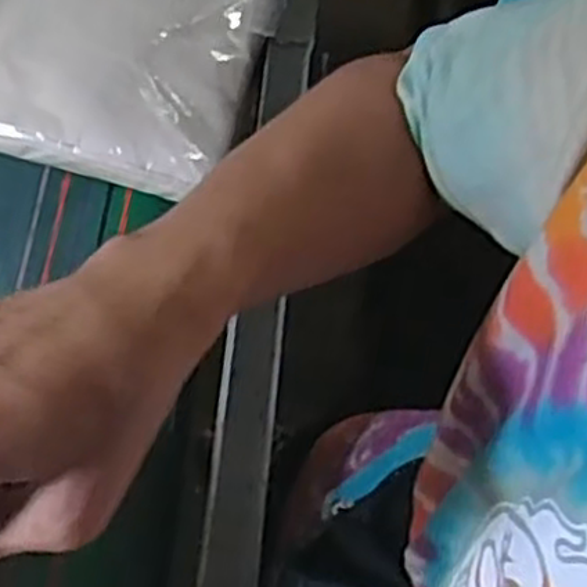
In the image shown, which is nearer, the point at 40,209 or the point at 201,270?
the point at 201,270

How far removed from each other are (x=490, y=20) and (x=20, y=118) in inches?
13.94

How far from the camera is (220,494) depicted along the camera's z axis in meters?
0.606

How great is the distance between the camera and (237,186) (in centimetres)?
35.7

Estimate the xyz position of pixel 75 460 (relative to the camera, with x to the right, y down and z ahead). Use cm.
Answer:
(-6.2, 4.7, 26.9)

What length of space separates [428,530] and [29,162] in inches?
14.27

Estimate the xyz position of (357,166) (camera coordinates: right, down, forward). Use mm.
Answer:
(26, -52, 388)

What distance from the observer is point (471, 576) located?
41.0 cm

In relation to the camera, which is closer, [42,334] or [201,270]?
[42,334]

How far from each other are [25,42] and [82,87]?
0.058m

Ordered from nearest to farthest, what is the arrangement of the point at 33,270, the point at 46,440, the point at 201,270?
1. the point at 46,440
2. the point at 201,270
3. the point at 33,270

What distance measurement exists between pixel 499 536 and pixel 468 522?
0.037 m

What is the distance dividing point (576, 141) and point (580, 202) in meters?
0.022

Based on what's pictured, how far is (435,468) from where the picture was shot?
0.466 meters

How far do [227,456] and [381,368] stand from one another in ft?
1.346

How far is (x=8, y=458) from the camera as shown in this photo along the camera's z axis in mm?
257

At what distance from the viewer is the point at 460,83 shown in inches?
15.22

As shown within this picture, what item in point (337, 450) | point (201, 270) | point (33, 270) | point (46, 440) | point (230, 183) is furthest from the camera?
point (337, 450)

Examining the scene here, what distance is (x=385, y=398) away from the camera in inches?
39.77

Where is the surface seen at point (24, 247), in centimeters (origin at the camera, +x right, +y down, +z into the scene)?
(-18.4, -3.2, 63.3)

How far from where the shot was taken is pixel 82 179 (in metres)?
0.647

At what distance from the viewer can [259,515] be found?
608 mm

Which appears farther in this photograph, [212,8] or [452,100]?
[212,8]
